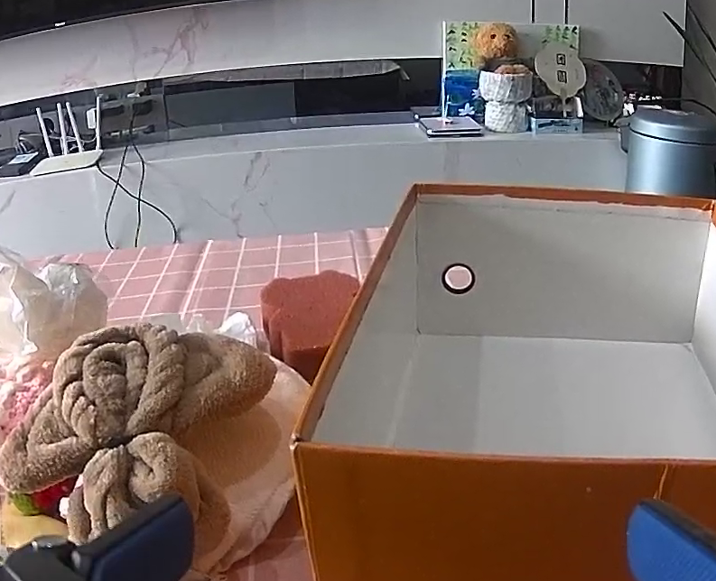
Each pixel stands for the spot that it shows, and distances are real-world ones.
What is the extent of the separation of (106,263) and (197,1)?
119.1 centimetres

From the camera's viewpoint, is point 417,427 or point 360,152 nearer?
point 417,427

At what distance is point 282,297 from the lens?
19.65 inches

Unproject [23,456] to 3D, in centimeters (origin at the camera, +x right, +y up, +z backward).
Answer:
(-15.9, -7.4, -28.4)

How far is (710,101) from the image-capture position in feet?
6.024

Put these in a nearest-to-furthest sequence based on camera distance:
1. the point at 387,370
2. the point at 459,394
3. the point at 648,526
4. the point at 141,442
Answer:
the point at 648,526 → the point at 141,442 → the point at 387,370 → the point at 459,394

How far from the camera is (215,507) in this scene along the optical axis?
0.916 ft

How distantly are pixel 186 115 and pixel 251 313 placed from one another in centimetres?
144.2

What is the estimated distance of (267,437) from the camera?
32.8 cm

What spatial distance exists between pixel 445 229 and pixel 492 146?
4.113 ft

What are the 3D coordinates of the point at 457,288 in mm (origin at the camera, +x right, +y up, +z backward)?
(70, 2, -480)

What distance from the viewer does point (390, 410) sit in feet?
1.256

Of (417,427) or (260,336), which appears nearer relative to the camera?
(417,427)

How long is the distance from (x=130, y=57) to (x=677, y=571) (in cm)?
193.9

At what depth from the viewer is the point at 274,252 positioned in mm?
691

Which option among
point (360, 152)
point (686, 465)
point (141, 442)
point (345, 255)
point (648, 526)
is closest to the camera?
point (648, 526)

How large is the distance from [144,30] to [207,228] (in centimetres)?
61.0

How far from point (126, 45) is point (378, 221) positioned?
2.887ft

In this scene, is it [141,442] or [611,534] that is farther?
[141,442]

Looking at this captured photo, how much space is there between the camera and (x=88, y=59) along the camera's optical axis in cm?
176.1

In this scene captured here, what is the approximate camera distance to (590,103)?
175.4 centimetres

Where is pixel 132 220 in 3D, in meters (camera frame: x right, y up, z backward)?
(-0.586, 0.187, -1.692)

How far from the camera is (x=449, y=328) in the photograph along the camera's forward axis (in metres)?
0.494
